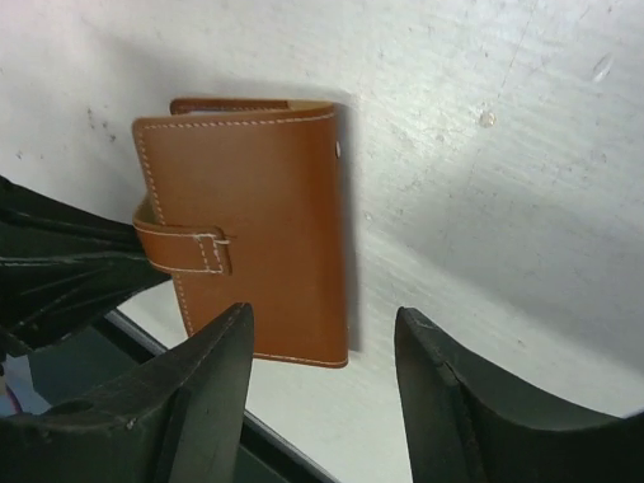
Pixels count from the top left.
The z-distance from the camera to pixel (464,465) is 7 cm.
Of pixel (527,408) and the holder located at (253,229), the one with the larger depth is the holder located at (253,229).
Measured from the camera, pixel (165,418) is 7 cm away.
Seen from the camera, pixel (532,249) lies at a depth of 15 cm.
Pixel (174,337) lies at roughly 29 cm from the camera.
